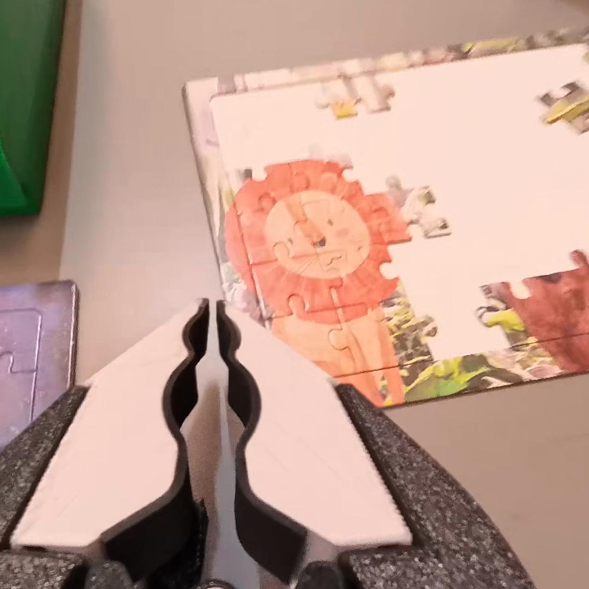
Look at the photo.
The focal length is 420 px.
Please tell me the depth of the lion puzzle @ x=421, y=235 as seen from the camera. 22.5 cm
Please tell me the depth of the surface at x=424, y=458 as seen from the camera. 8.0 cm
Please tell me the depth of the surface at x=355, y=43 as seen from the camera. 30.2 cm
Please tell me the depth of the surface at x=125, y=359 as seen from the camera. 9.6 cm
